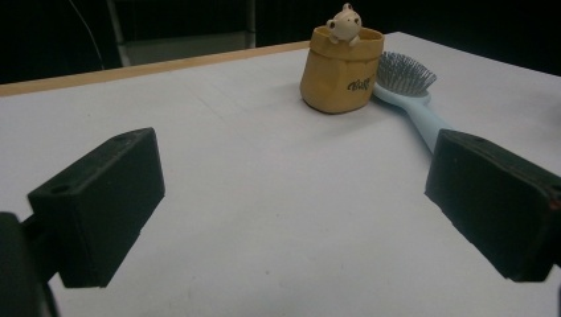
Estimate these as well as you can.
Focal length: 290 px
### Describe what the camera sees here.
Two dark gripper fingers frame a white tabletop from the left and right. Toward the back sit a yellowish-tan pot with a small pale animal figure at its rim and a light blue hairbrush. The background behind the table is mostly dark.

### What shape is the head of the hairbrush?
Rounded, like an oval

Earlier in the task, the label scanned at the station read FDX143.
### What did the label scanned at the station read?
FDX143

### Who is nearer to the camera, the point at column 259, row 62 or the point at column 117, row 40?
point at column 259, row 62

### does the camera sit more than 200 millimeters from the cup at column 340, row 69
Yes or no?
Yes.

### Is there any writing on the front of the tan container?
Yes, there is dark lettering on its front.

